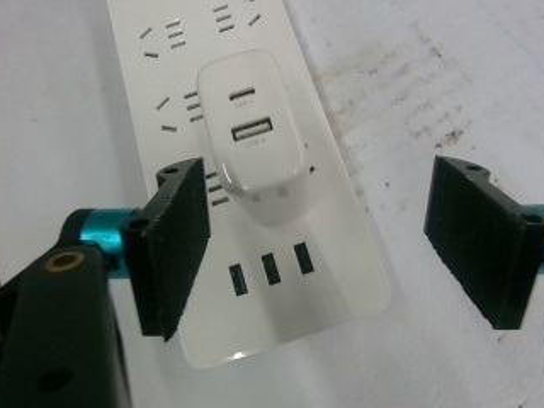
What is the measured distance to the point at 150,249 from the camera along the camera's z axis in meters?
0.08

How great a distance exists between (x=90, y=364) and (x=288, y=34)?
0.17 metres

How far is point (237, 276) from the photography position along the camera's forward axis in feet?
0.49

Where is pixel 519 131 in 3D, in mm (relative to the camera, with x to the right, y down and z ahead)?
(124, -36, 179)

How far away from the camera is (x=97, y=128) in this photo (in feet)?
0.70

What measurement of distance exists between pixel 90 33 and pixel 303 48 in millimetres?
132

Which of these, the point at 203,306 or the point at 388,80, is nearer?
the point at 203,306

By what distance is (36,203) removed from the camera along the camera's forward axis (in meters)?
0.21

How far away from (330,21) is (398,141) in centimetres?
8.3

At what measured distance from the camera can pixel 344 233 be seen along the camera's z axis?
0.15 meters

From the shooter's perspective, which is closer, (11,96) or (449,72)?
(449,72)

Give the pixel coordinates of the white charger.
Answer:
[257,130]

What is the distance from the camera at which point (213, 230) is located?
6.18 inches

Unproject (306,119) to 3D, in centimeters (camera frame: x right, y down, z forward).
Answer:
(1.6, -3.7, 16.4)

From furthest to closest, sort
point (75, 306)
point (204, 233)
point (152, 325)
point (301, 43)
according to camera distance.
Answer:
1. point (301, 43)
2. point (204, 233)
3. point (152, 325)
4. point (75, 306)

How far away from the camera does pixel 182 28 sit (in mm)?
186

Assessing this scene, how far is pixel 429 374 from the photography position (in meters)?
0.16

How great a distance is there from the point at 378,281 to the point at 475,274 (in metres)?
0.06
